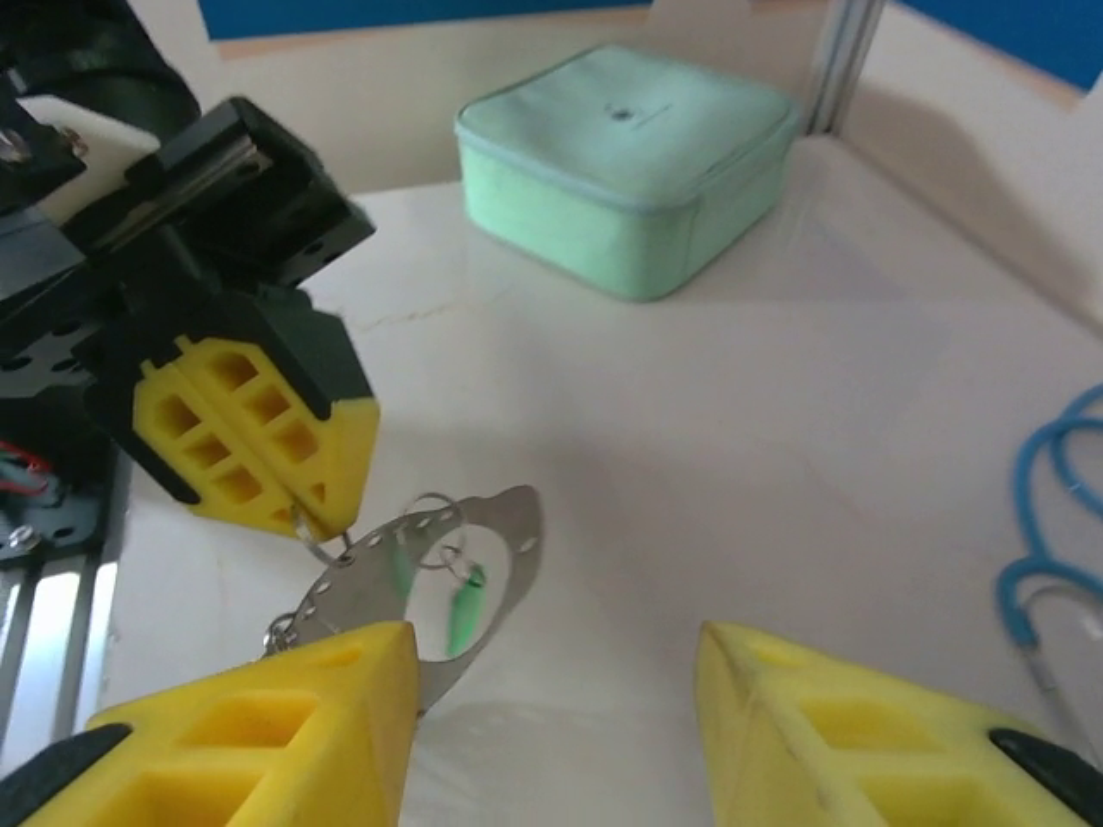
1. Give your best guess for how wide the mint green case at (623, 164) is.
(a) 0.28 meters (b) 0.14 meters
a
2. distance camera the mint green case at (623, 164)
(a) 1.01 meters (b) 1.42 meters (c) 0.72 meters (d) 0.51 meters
d
